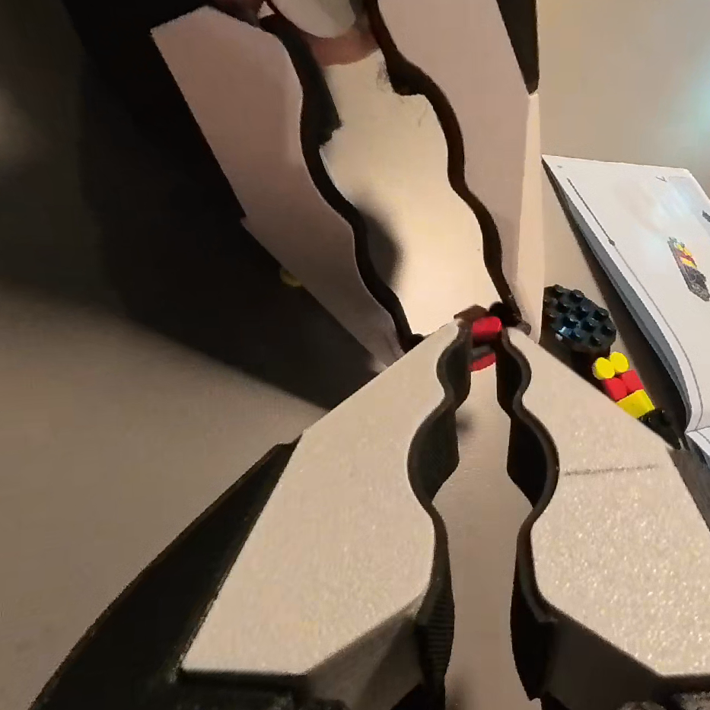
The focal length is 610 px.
<question>Could you work out the distance between the point at (131, 504) and the point at (676, 523) (metres)? Reply in plain English.</question>
<answer>The distance is about 0.113m.</answer>
<question>Camera distance of the point at (294, 504) (metres)? Reply in plain English.</question>
<answer>The point at (294, 504) sits about 0.088m away.</answer>
<question>How much further away from here is the point at (625, 319) than the point at (131, 504) (metres)? Reply in plain English.</question>
<answer>Looks like 0.081m.</answer>
<question>If you measured from the camera, would the point at (386, 415) or the point at (486, 106) be closer? Reply in plain English.</question>
<answer>The point at (386, 415) is closest.</answer>
